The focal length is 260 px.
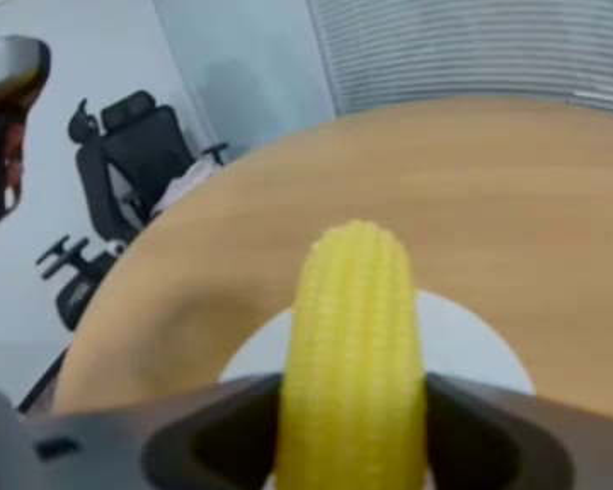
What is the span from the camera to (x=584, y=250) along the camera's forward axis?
110mm

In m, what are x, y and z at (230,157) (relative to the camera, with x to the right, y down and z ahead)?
(-0.510, -0.576, 1.657)

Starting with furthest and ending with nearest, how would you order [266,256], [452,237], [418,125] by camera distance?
[418,125]
[266,256]
[452,237]

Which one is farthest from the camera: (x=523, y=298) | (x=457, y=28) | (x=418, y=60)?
(x=418, y=60)

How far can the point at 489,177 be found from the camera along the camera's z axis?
21.2 cm

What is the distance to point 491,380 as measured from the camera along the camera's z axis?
78 millimetres

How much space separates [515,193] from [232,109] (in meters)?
1.46

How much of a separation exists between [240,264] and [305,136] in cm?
44.1

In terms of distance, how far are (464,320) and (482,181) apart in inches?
6.97

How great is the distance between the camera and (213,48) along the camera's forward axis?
109.5 cm

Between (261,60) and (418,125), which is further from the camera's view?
(261,60)

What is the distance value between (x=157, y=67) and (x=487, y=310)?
2.04 metres

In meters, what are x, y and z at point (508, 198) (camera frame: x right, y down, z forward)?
(0.173, -0.043, 0.178)

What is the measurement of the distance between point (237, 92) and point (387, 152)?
117.3 centimetres

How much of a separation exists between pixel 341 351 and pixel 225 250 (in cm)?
21.3

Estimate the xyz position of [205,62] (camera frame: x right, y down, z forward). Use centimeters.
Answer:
(-57.2, -97.0, 119.9)

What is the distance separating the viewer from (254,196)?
1.158 ft

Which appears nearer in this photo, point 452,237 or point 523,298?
point 523,298

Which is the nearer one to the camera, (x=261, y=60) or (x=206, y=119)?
(x=261, y=60)

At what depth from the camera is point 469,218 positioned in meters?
0.18

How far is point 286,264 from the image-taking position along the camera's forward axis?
20.4 centimetres

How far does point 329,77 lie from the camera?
83.3cm

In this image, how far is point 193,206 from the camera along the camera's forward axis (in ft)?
1.35
